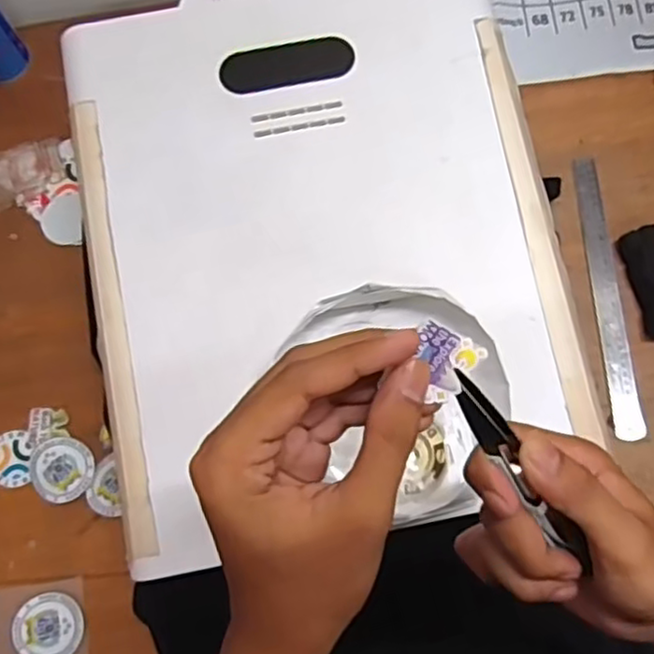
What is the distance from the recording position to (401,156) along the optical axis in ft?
1.977

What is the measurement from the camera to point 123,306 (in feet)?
1.913

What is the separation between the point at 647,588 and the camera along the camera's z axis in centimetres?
26.9

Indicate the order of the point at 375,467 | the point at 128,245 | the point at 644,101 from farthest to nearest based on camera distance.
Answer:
1. the point at 644,101
2. the point at 128,245
3. the point at 375,467

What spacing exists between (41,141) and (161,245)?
1.083 ft

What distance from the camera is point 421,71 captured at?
621mm

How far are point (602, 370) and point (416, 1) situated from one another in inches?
16.46

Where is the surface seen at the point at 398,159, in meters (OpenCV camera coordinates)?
(0.064, -0.148, 0.603)

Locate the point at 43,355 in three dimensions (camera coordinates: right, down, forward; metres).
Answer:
(-0.316, 0.033, 0.768)

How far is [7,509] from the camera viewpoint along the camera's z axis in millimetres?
709

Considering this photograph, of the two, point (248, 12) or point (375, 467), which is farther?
point (248, 12)

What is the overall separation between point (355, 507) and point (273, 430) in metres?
0.043

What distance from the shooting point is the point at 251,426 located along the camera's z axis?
24.6cm

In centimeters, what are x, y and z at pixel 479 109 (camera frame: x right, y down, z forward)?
(13.7, -19.3, 60.6)

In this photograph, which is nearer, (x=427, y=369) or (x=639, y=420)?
(x=427, y=369)

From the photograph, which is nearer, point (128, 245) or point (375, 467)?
point (375, 467)

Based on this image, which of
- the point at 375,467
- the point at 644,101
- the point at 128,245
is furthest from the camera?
the point at 644,101

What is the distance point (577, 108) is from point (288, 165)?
15.92 inches

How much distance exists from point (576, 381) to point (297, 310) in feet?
0.799

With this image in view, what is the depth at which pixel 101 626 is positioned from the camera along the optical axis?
671 millimetres

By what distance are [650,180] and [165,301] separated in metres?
0.558

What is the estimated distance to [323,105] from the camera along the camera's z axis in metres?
0.622

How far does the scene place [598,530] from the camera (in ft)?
0.875
